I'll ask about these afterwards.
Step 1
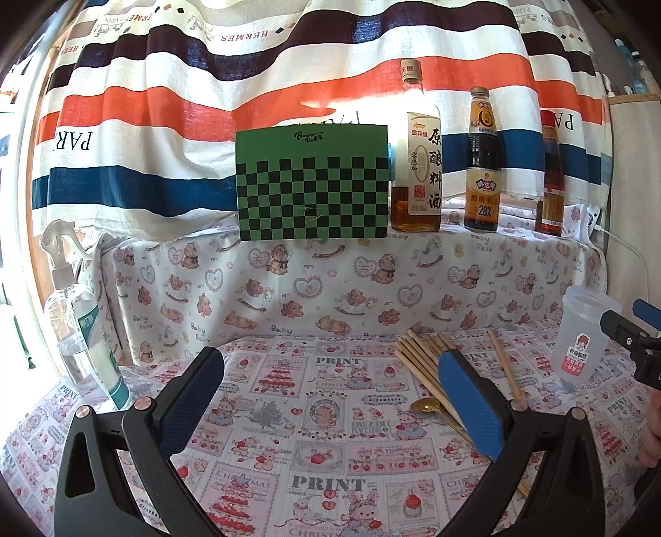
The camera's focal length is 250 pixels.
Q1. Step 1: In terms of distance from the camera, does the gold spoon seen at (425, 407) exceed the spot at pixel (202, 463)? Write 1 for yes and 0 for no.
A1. 1

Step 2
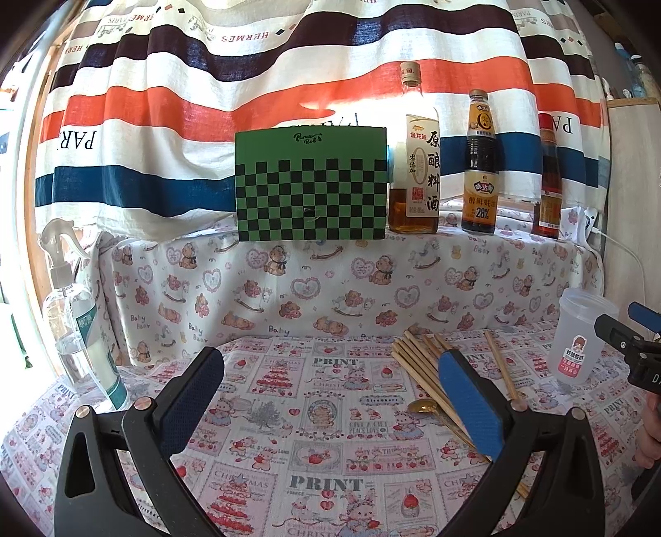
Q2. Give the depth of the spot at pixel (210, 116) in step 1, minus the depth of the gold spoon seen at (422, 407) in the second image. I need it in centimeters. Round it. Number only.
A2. 9

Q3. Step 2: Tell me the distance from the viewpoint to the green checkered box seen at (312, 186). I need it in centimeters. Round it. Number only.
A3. 26

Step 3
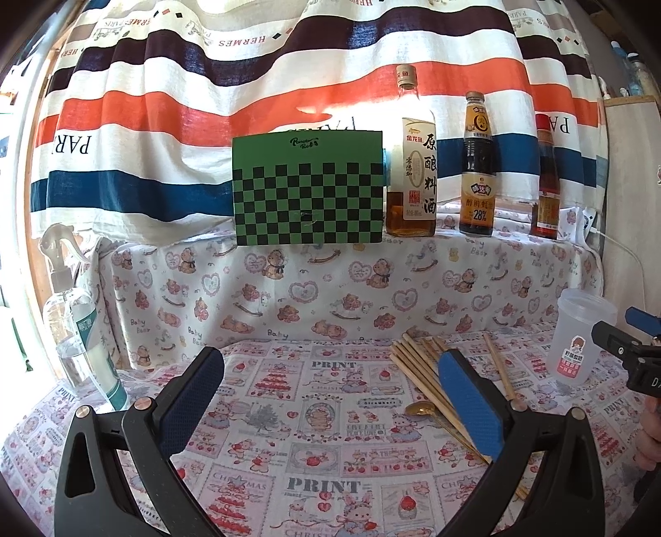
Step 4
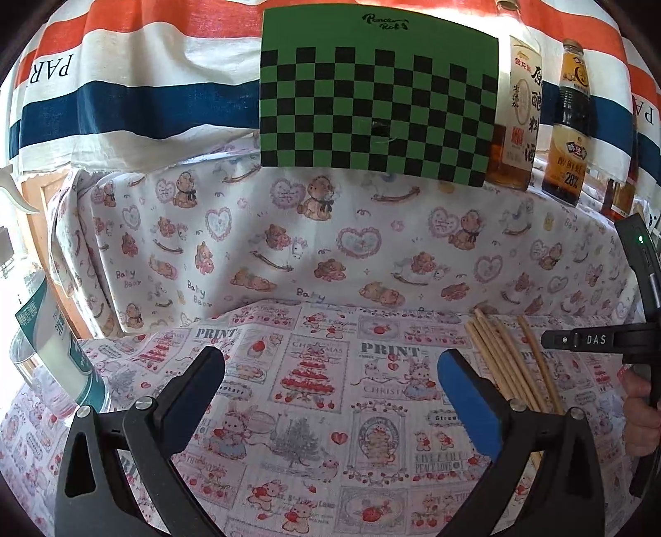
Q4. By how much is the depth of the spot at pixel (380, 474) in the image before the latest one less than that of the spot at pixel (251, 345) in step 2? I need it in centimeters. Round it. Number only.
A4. 18

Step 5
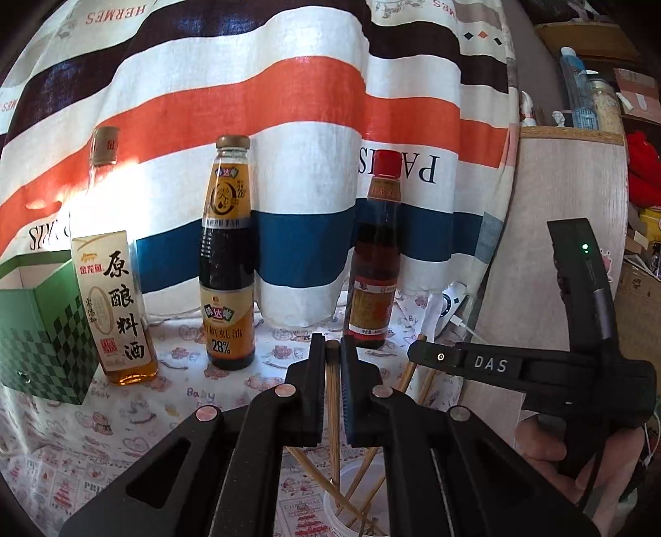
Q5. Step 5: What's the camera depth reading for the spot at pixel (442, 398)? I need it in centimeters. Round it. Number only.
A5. 39

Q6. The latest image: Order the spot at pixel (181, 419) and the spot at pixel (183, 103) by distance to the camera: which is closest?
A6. spot at pixel (183, 103)

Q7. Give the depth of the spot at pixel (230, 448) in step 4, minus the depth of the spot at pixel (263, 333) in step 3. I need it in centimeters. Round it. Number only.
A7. -22

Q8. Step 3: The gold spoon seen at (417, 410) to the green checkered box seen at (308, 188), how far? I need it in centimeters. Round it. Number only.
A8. 26

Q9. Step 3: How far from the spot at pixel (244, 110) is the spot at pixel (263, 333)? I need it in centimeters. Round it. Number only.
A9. 34

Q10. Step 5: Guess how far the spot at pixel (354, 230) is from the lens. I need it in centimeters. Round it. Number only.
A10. 31

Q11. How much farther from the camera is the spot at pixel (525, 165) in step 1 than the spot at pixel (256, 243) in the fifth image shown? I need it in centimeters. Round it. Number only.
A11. 4

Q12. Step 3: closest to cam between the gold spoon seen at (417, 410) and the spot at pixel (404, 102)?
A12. gold spoon seen at (417, 410)

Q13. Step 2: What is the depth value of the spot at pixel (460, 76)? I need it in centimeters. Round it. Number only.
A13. 28

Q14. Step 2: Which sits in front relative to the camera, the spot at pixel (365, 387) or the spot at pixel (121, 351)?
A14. spot at pixel (365, 387)

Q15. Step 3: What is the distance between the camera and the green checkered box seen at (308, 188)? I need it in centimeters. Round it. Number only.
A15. 27

